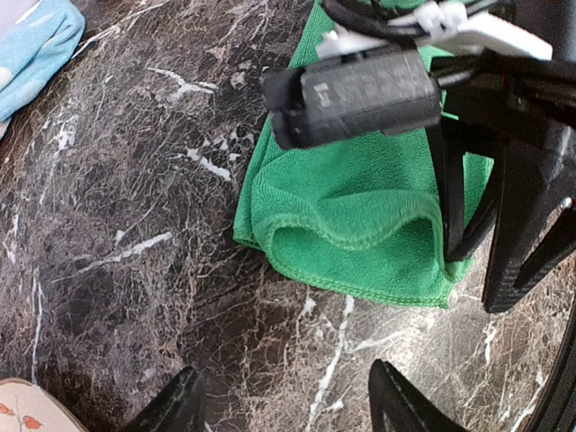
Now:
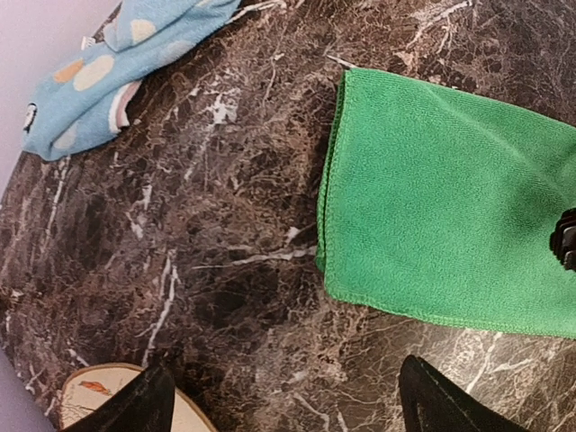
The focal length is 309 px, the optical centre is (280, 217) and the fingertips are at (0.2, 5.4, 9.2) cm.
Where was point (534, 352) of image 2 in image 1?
[404, 322]
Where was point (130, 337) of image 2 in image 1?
[19, 356]
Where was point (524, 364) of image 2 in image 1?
[394, 337]
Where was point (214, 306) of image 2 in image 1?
[71, 314]
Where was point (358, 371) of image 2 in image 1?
[200, 363]
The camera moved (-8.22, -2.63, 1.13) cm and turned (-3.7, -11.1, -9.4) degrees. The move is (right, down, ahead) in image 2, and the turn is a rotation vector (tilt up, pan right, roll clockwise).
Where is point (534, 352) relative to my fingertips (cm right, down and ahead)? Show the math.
In image 1: (404, 322)
Lens distortion: too large to triangulate
Estimated depth ≈ 15.6 cm
Right of the camera ≈ 18.4 cm
Down from the camera ≈ 9.8 cm
From the fingertips = (right, down, depth) - fingertips = (18.4, 9.8, 15.6) - (0.2, 5.4, 9.2) = (18.2, 4.4, 6.4) cm
Would closing now pinch that exact spot? no
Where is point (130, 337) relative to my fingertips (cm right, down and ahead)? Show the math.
In image 1: (19, 356)
Lens distortion: too large to triangulate
Estimated depth ≈ 22.3 cm
Right of the camera ≈ -12.4 cm
Down from the camera ≈ 10.0 cm
From the fingertips = (right, down, depth) - fingertips = (-12.4, 10.0, 22.3) - (0.2, 5.4, 9.2) = (-12.6, 4.6, 13.1) cm
Would closing now pinch that exact spot? no
